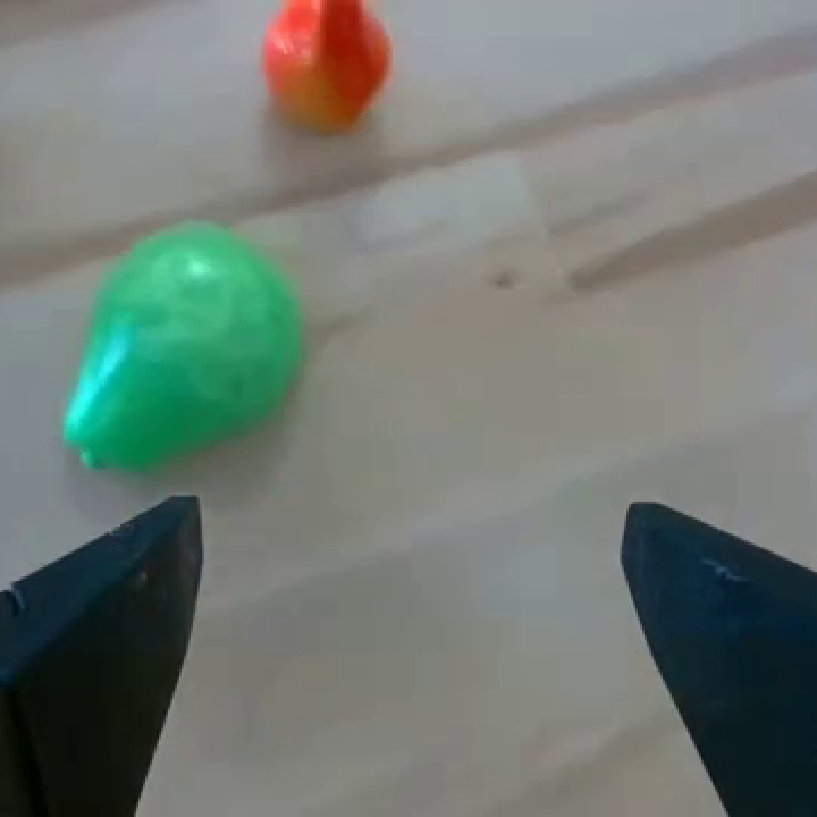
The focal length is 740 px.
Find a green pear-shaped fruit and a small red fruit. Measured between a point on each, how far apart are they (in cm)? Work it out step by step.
Green pear-shaped fruit: at (184, 348), depth ≈ 15.9 cm
Small red fruit: at (327, 62), depth ≈ 16.8 cm
Gap in the image plane ≈ 7.3 cm
Depth gap = 16.8 − 15.9 = 0.9 cm
Straight-line distance = √(gap in the image plane² + depth gap²) = √(7.3² + 0.9²) = 7.4 cm
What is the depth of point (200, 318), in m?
0.16
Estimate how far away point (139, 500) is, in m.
0.17
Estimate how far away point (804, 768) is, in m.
0.07
